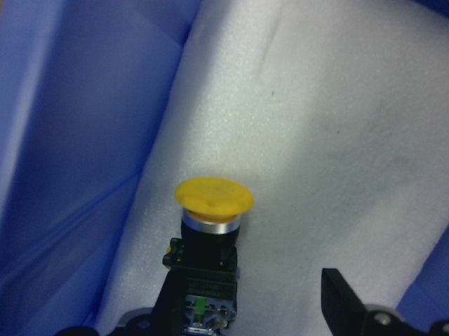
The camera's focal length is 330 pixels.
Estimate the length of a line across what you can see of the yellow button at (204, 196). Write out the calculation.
Real size ~ 4.1 cm
Opposite edges: (174, 194), (253, 200)
Size in pixels = sqrt((253 - 174)**2 + (200 - 194)**2) = 79 px
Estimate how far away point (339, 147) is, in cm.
17.3
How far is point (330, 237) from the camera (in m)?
0.184
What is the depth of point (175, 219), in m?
0.182
